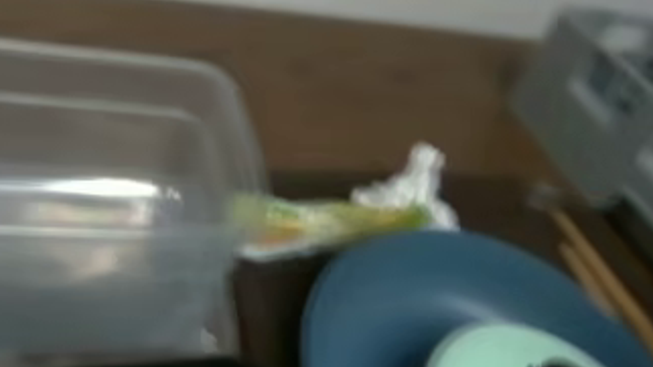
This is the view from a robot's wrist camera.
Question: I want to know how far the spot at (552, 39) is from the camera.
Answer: 61.1 cm

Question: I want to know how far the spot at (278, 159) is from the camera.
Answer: 48.5 cm

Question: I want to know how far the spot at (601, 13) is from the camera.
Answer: 65.0 cm

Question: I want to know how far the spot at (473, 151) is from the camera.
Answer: 57.7 cm

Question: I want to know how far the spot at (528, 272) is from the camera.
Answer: 41.1 cm

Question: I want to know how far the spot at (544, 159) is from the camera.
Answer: 60.2 cm

